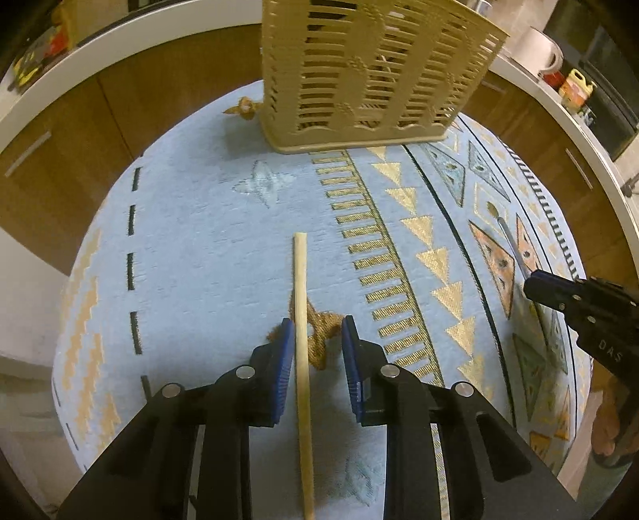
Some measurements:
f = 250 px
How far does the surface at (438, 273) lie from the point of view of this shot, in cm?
15.5
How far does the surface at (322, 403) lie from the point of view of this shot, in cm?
11.9
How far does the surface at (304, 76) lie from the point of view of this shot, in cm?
11.8
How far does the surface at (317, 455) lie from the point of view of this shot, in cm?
10.7
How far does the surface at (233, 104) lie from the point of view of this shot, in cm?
19.5
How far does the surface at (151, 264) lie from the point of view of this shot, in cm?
13.2
